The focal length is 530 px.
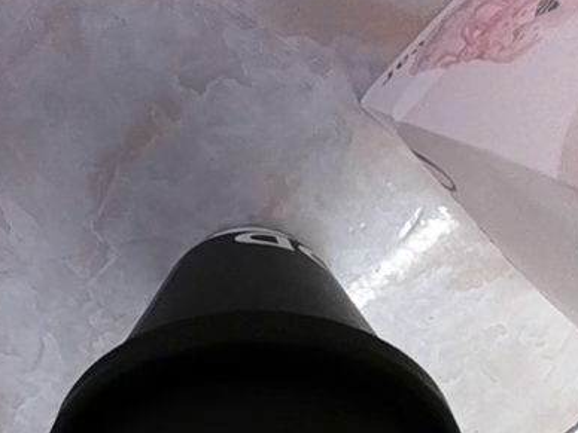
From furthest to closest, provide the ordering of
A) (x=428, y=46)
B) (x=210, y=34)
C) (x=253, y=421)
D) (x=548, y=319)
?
(x=548, y=319), (x=210, y=34), (x=428, y=46), (x=253, y=421)

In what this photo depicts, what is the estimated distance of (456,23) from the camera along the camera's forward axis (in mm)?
146

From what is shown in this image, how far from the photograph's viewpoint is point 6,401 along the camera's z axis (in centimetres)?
21.1

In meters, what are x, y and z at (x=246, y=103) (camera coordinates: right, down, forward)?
(-0.015, -0.040, 0.182)

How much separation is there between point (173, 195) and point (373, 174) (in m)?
0.073

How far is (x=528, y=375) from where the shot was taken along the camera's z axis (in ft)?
0.702

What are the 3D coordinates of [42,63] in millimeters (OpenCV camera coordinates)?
(-90, -58, 174)

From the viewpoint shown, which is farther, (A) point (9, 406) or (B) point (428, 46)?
(A) point (9, 406)

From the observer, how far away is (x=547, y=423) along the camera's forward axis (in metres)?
0.222

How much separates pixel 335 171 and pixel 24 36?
4.98 inches

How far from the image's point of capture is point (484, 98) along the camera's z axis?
0.085 metres

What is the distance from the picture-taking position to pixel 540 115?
64 millimetres

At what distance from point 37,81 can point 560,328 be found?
23.7 centimetres

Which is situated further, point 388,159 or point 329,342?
point 388,159

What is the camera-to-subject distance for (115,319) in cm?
20.1

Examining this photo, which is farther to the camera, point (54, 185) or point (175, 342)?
point (54, 185)

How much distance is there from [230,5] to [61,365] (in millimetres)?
162

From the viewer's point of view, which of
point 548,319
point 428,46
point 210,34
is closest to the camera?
point 428,46

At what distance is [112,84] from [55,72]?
23 millimetres

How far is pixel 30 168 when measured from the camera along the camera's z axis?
184mm

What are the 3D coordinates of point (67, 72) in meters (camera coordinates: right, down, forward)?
(-0.080, -0.054, 0.176)

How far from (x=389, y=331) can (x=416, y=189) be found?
0.058 meters

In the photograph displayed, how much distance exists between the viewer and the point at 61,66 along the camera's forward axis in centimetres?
17.5
